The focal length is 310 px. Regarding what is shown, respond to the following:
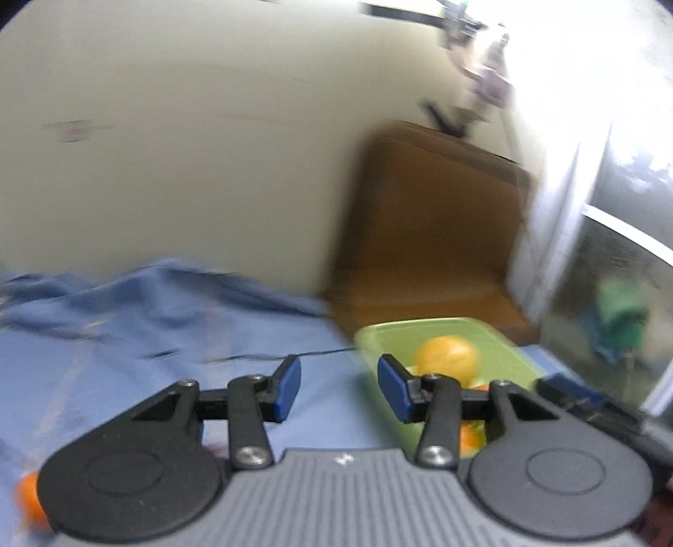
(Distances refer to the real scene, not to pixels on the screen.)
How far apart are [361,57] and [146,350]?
41.3 cm

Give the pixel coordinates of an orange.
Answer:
(30,501)

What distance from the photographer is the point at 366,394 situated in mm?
296

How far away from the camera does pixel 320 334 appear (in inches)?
14.88

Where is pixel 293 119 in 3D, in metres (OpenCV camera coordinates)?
(-0.059, -0.197, 0.323)

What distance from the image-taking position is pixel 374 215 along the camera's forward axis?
1.311ft

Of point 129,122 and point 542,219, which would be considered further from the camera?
point 542,219

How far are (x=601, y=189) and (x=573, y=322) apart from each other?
27.4 centimetres

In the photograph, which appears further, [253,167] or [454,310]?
[454,310]

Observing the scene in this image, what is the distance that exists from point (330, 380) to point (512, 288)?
489 millimetres

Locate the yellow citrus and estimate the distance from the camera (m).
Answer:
(448, 360), 0.271 m

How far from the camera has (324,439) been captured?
23.5cm

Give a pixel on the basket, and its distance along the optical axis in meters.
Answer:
[496,339], 0.336 meters

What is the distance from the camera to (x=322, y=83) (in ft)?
1.021

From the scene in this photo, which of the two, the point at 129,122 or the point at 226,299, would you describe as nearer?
the point at 129,122

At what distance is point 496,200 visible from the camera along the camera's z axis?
463mm

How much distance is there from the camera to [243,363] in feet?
0.969

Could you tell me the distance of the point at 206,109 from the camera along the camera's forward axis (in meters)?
0.281

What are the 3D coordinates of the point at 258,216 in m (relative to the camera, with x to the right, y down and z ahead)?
(-0.106, -0.089, 0.369)

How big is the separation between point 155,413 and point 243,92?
33.8 centimetres
